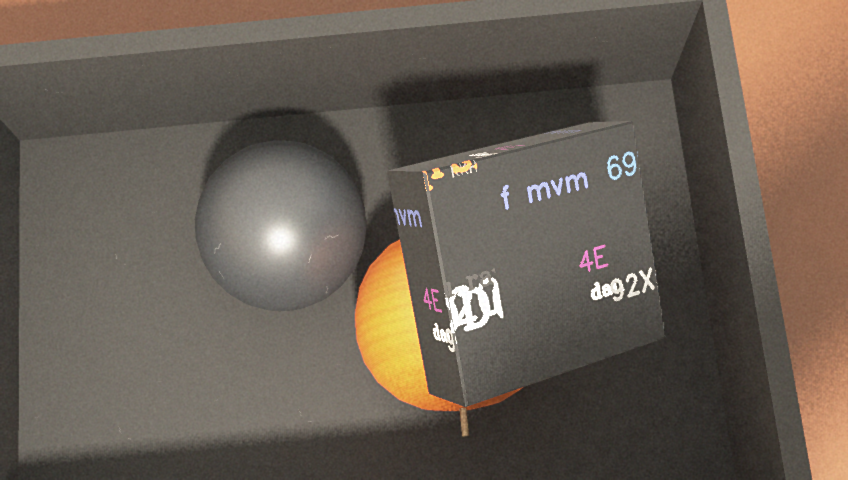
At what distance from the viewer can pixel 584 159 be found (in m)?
0.42

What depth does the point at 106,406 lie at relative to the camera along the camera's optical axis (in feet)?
1.65

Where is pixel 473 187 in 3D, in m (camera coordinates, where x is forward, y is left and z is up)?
(0.396, -0.016, 0.017)

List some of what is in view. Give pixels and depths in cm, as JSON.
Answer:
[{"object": "box", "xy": [527, 259], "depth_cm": 40.8}]

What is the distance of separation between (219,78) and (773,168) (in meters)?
0.23

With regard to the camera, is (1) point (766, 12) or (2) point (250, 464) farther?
(1) point (766, 12)

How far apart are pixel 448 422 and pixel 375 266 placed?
0.257 feet

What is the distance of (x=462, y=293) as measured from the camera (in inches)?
15.62

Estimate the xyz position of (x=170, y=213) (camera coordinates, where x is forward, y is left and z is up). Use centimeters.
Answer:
(52.4, 10.7, 1.1)

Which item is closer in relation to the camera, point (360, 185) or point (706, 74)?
point (706, 74)

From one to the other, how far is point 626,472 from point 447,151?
0.15 m

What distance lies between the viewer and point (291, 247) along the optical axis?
0.46 meters

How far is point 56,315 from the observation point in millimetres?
513

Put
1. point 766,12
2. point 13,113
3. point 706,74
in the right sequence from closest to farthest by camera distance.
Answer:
point 706,74, point 13,113, point 766,12

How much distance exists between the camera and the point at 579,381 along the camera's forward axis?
1.638 ft

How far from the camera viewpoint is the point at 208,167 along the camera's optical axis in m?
0.53

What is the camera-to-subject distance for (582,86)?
535 mm

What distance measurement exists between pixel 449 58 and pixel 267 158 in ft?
0.28
